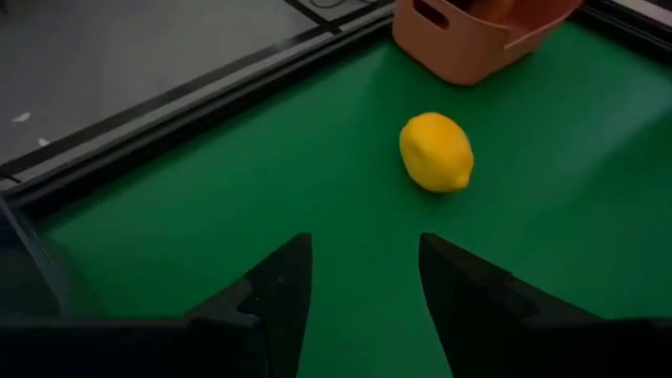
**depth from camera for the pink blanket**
no pink blanket in this image

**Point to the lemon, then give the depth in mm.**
(x=436, y=152), 255 mm

